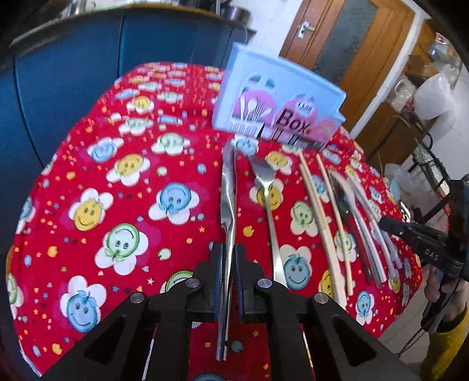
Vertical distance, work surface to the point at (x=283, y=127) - 2cm.
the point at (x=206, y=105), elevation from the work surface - 0cm.
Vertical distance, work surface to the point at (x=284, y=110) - 5cm.
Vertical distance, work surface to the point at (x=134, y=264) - 0cm.
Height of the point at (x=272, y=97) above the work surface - 6cm.
